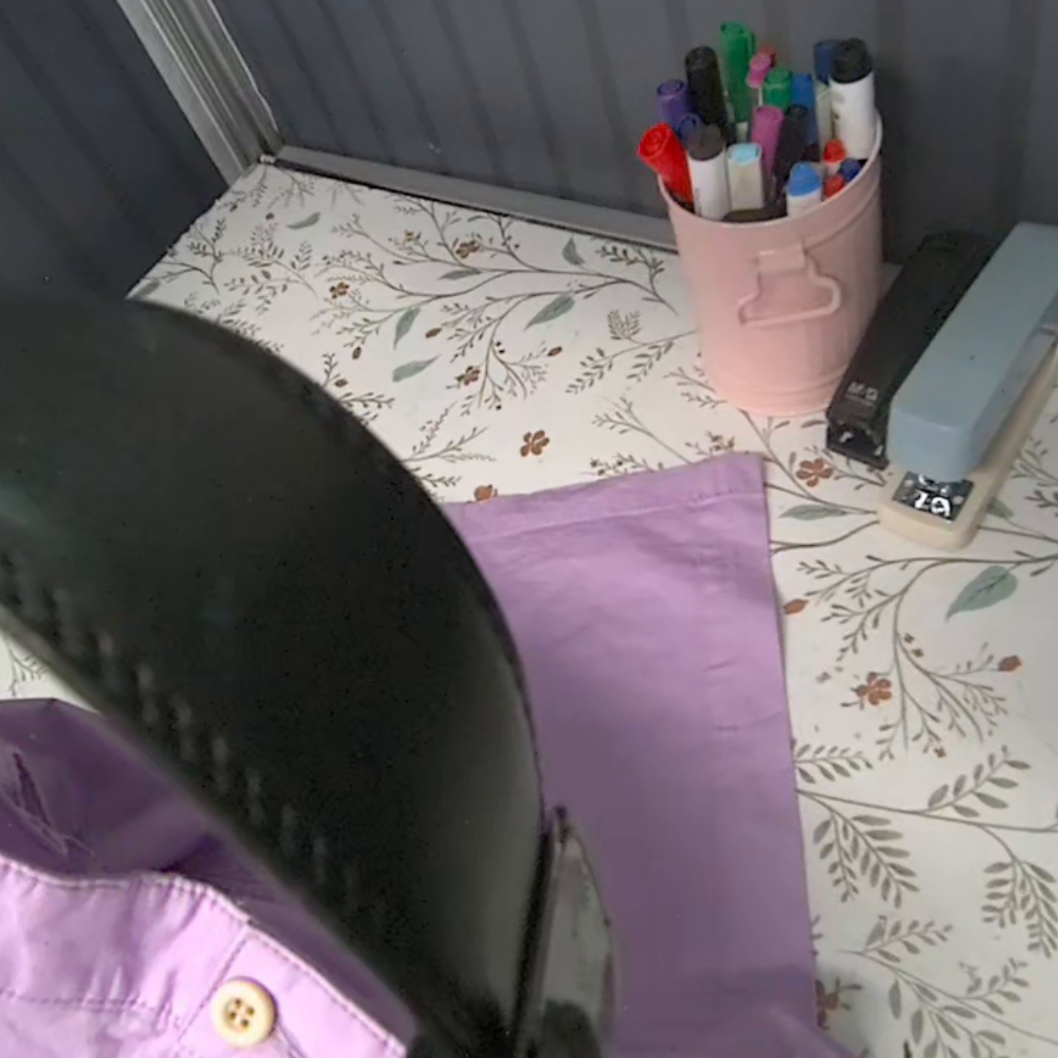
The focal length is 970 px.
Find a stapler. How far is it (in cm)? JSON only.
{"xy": [982, 337], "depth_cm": 39.3}
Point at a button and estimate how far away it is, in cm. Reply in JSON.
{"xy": [245, 1014], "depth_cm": 23.4}
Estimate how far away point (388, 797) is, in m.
0.079
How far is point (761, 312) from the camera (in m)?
0.424
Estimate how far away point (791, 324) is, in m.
0.423
